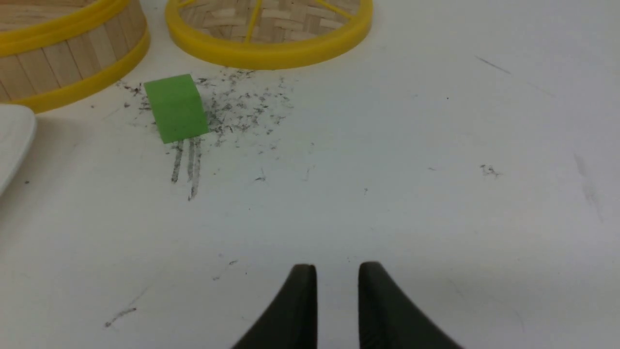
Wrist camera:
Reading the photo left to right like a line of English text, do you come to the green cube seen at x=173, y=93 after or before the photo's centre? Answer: before
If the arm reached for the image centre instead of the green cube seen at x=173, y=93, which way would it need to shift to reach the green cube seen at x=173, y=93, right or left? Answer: left
